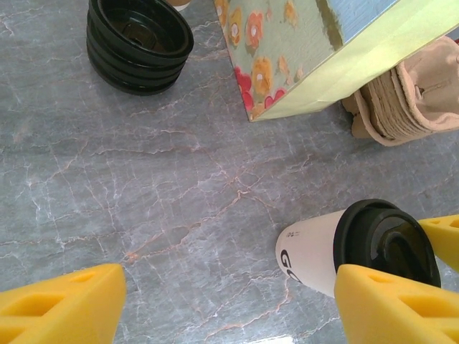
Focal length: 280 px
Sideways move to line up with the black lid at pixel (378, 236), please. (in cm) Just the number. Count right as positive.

10.5

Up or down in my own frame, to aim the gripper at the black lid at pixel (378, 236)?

down

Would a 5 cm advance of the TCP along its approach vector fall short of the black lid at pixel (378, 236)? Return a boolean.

true

